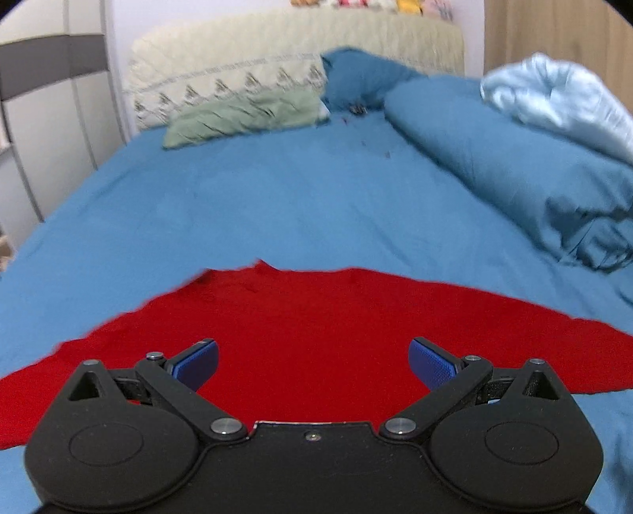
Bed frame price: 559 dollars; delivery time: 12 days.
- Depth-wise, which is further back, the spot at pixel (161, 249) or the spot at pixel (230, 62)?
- The spot at pixel (230, 62).
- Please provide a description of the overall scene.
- The photo shows a bed covered with blue bedding, with a red garment spread out flat near the front. Pillows and a bundled blue quilt lie farther back, before a cream quilted headboard. The dark jaws of a gripper are visible along the bottom edge.
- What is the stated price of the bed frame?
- The stated price of the bed frame is 559 dollars.
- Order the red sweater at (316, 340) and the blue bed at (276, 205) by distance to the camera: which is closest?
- The red sweater.
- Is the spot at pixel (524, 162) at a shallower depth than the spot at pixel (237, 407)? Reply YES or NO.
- NO.
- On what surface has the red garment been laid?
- The red garment has been laid on a bed with a blue sheet.
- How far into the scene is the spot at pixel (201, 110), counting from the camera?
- About 39.1 in.
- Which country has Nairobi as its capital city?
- Nairobi is the capital city of Kenya.
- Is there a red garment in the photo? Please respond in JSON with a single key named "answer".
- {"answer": "yes"}
